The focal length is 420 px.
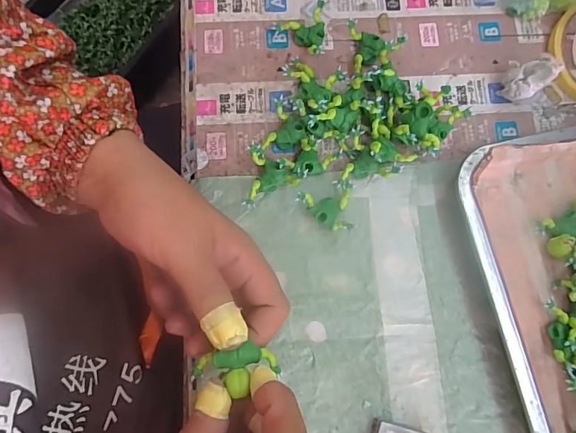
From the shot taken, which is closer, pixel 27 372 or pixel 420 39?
pixel 27 372

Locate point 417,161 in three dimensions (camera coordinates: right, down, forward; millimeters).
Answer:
(108, -46, 343)

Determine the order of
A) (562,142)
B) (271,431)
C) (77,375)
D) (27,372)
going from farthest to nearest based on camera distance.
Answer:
1. (562,142)
2. (77,375)
3. (27,372)
4. (271,431)

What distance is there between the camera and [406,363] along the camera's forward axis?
12.28 inches

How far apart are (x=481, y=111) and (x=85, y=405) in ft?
1.23

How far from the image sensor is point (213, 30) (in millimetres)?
362

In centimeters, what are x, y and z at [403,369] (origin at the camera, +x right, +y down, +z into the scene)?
(8.6, 11.4, 31.1)

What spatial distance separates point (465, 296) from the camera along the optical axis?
320 millimetres

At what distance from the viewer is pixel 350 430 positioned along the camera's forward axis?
0.994ft

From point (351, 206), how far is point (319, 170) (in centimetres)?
3.9

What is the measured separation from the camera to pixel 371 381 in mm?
309

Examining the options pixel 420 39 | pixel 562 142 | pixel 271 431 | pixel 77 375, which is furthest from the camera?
pixel 420 39

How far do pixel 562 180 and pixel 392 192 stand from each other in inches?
5.51

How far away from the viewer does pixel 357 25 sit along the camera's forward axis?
0.36 m

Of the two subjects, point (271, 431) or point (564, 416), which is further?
point (564, 416)

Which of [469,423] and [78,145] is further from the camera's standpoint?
[469,423]

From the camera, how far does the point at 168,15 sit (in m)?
1.05

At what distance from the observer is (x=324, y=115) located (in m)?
0.32

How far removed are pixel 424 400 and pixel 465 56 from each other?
28.5cm

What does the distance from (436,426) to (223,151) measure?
0.867ft

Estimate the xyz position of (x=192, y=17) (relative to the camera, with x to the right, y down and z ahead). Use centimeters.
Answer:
(-8.5, -17.7, 36.6)

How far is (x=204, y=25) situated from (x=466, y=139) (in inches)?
9.73

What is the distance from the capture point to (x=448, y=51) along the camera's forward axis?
1.183 ft
